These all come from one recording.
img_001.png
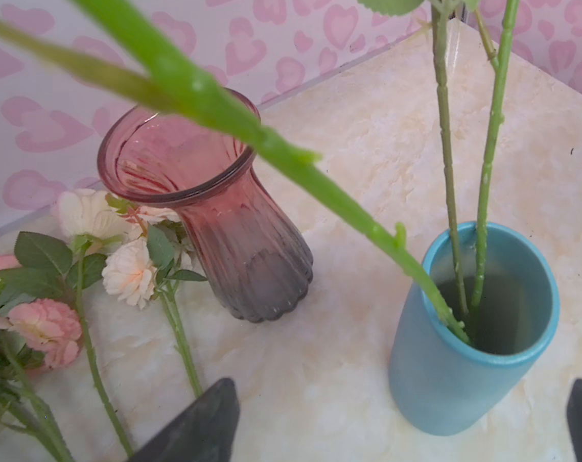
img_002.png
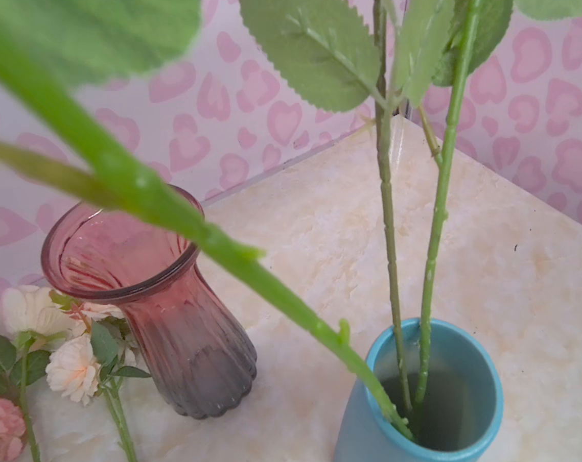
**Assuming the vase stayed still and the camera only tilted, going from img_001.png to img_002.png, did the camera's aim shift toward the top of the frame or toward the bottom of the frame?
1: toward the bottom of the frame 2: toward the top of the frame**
2

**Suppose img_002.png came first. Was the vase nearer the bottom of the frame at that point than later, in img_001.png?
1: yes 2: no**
1

